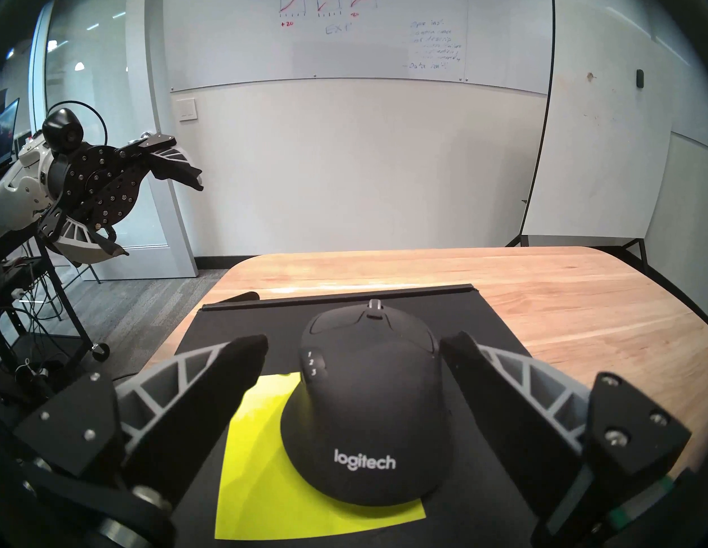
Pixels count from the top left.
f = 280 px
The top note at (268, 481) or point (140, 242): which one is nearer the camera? the top note at (268, 481)
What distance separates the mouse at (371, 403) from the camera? 9.0 cm
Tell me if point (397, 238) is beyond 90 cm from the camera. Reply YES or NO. YES
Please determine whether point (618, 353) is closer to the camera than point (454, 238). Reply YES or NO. YES
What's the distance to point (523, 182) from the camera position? 176.3 cm
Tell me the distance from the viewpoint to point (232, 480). 9.8 cm
